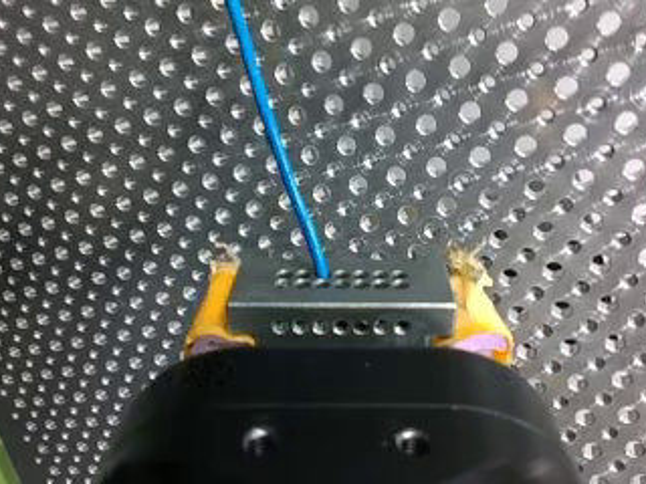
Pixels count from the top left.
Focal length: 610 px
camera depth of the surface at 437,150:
279 millimetres
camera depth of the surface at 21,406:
454 millimetres
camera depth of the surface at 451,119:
272 millimetres
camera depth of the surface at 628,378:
284 millimetres
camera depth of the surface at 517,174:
269 millimetres
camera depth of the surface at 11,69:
352 millimetres
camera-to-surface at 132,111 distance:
333 millimetres
